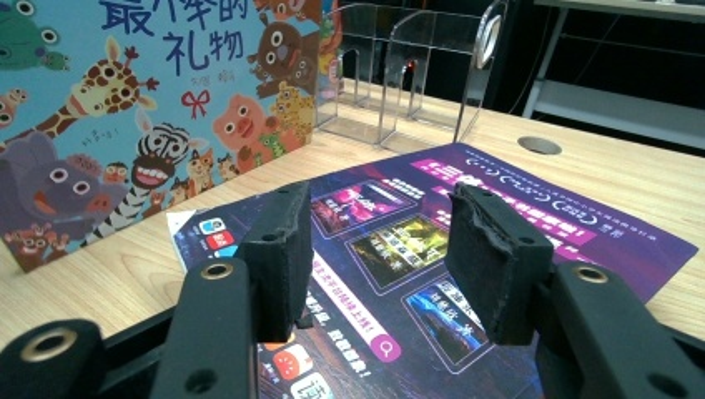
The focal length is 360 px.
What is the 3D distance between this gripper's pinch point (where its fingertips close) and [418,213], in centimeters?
12.3

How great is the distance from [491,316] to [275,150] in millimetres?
311

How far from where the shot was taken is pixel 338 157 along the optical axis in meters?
0.381

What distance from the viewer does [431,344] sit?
5.97 inches

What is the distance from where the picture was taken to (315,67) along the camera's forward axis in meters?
0.360

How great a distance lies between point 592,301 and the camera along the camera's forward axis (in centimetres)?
6.0

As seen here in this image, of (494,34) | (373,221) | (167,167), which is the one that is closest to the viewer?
(373,221)

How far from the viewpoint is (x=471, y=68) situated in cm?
32.7

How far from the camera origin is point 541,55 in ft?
5.478

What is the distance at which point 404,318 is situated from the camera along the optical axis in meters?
0.162

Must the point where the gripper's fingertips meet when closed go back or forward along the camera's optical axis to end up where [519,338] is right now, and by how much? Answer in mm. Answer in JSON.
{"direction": "back", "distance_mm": 33}

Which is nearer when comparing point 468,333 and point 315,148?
point 468,333

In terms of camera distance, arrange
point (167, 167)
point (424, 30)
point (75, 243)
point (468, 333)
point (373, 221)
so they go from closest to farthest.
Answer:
point (468, 333) → point (373, 221) → point (75, 243) → point (167, 167) → point (424, 30)

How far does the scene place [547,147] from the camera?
43.2cm

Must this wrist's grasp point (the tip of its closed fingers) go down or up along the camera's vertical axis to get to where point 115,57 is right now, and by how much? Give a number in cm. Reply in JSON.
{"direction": "up", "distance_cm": 9.4}

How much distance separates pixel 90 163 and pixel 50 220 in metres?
0.043

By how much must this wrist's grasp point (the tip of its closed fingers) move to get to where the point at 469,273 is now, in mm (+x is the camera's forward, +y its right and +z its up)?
(-21, 21, -12)

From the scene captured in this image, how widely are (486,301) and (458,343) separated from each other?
8.0cm

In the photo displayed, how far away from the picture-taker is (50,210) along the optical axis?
226mm

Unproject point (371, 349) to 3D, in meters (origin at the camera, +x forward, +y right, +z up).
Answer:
(0.148, 0.008, -0.062)

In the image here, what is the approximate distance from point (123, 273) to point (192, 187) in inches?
3.61

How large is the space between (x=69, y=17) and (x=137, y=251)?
147 mm

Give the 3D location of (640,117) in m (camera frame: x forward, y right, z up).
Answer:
(1.549, 1.251, 0.355)

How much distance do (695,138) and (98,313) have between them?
2051 mm

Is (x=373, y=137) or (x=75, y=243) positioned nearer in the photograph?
(x=75, y=243)

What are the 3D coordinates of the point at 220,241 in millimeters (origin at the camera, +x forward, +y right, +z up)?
(202, -73, -24)

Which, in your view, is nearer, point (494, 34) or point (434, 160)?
point (434, 160)
